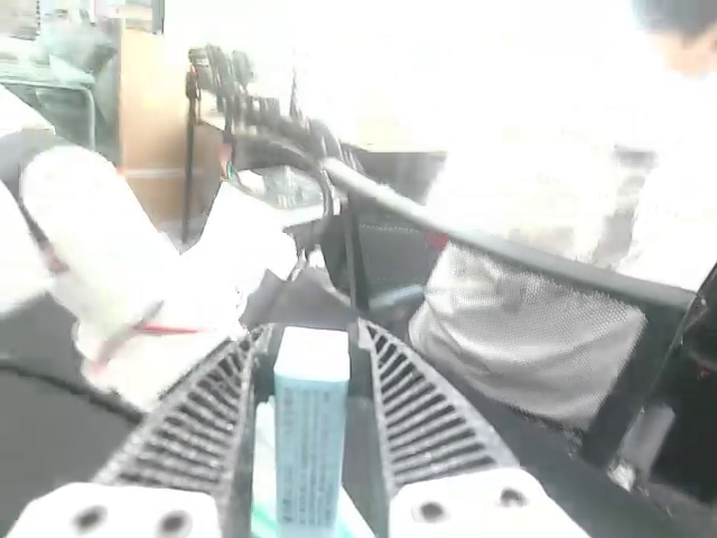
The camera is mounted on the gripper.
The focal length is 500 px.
The image puts the point at (295, 458) at a depth of 134 millimetres.
The image puts the eraser @ (310, 437) at a depth of 131 millimetres.
The image puts the point at (231, 453) at a depth of 90 millimetres.
